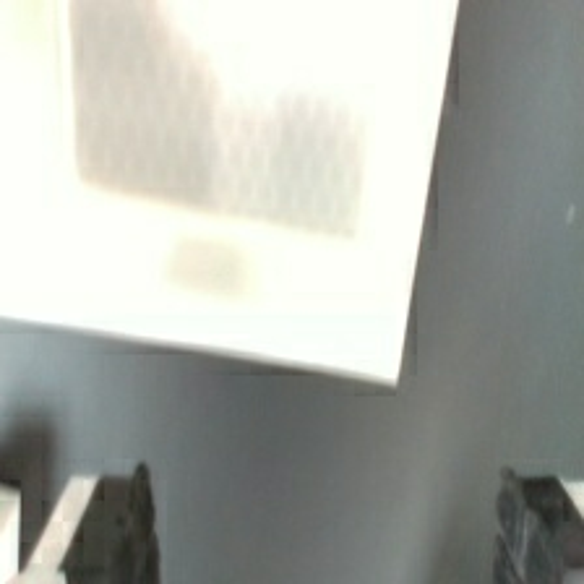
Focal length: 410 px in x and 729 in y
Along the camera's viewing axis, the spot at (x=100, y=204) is 14.0 cm out.
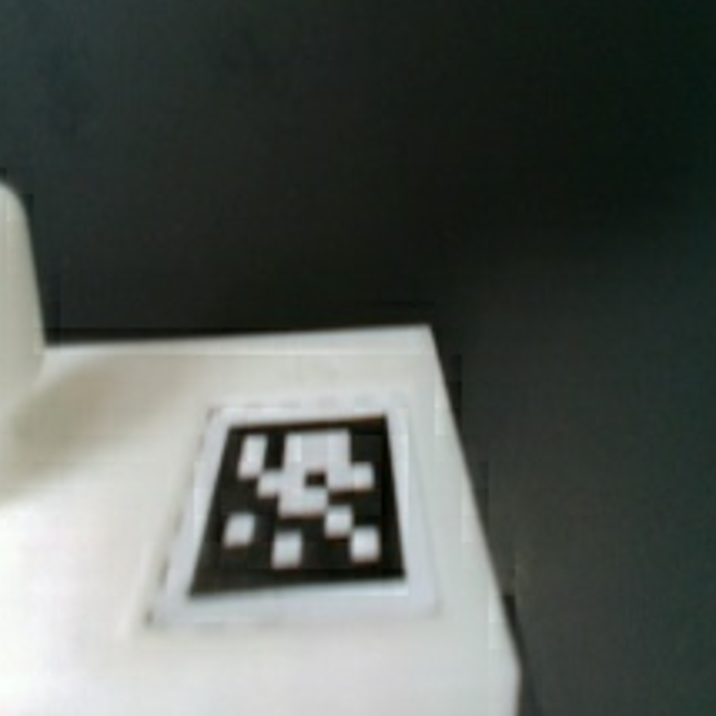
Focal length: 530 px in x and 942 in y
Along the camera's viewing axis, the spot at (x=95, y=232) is 9.6 cm out.
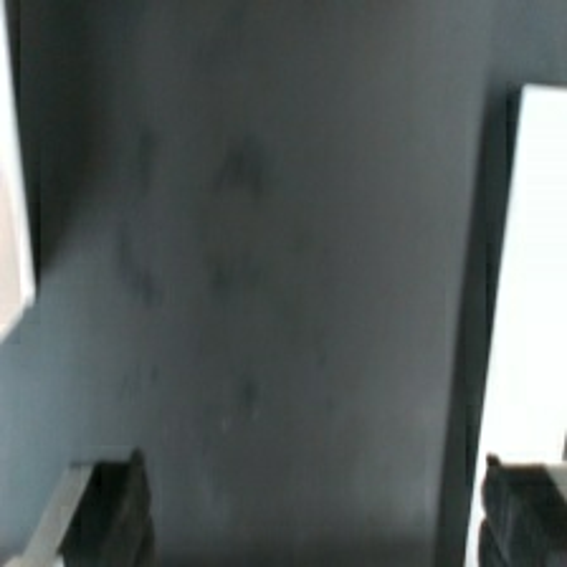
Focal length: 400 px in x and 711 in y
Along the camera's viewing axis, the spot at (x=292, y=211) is 18.3 cm out.
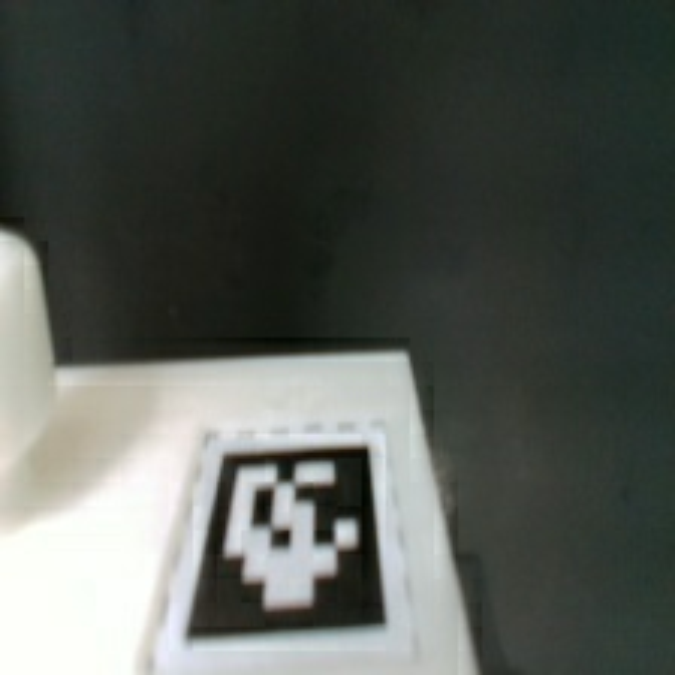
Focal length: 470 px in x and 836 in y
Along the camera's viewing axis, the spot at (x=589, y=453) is 14.2 cm out.
